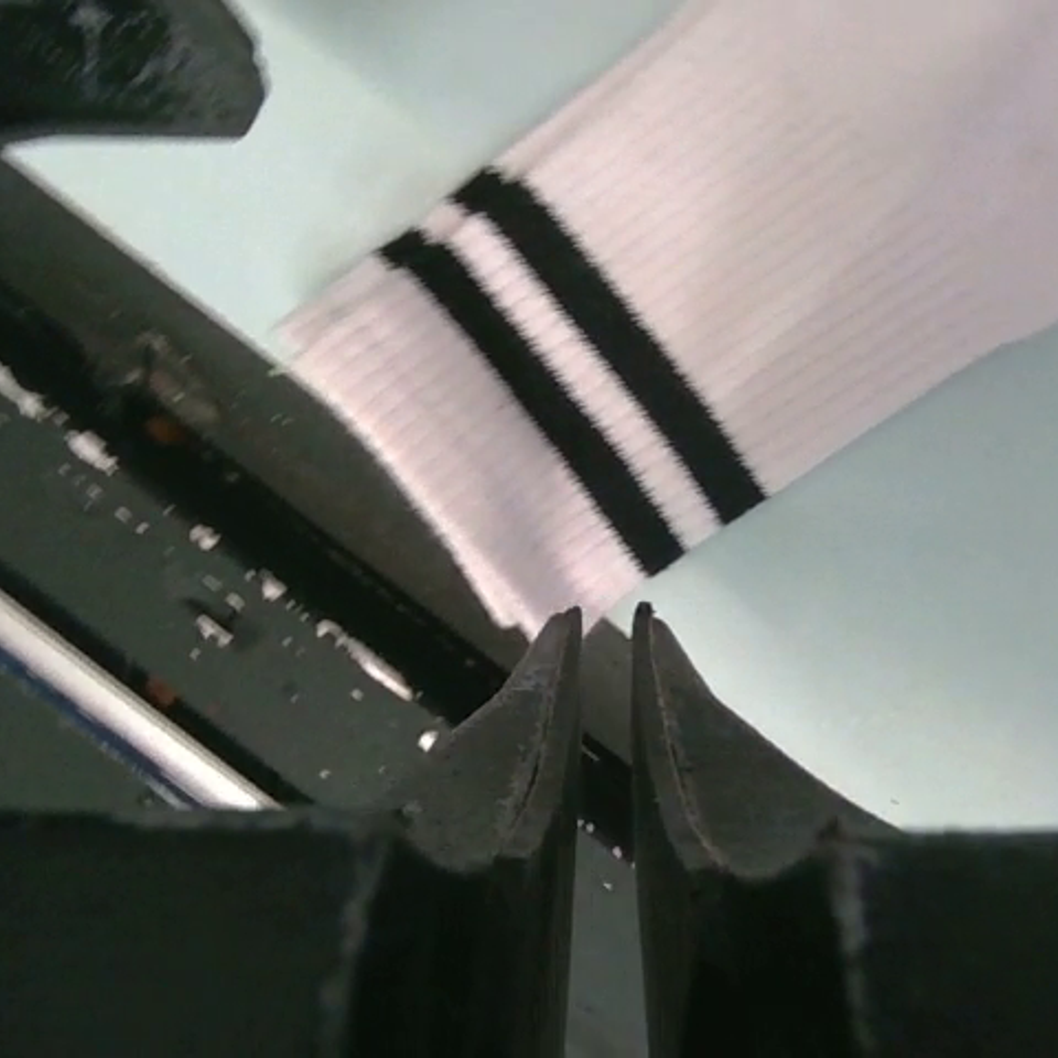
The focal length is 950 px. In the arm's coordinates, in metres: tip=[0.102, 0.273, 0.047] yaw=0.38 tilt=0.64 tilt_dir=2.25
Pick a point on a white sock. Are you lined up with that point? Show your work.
White sock: pixel (858, 181)
Spot straight below the gripper: (649, 562)
Offset right in the image ≈ 0.034 m
Offset up in the image ≈ 0.069 m
Image right, in the arm's axes = (cos(yaw), sin(yaw)) = (cos(0.38), sin(0.38)) = (0.929, 0.371)
Image up, in the arm's axes = (-sin(yaw), cos(yaw)) = (-0.371, 0.929)
Move = offset right * image right + offset up * image up = 0.034 * (0.929, 0.371) + 0.069 * (-0.371, 0.929) = (0.006, 0.077) m
Goal = tip + move = (0.102, 0.273) + (0.006, 0.077) = (0.108, 0.350) m
Length of the move = sqrt(0.006^2 + 0.077^2) = 0.077 m
Lined up (within 0.02 m)? 0.077 >= 0.02, so no
